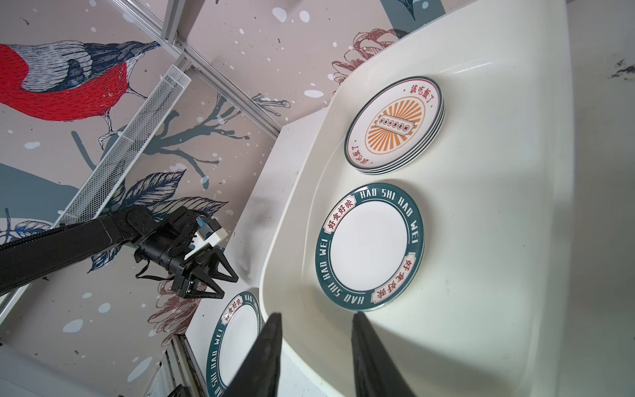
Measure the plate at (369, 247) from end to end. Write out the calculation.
True size ≈ 17.7 cm
Edges: (337, 304), (402, 190)
Apparent size = √((402 - 337)² + (304 - 190)²) = 131 px
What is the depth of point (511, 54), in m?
0.301
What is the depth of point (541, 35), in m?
0.249
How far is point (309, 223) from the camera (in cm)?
41.1
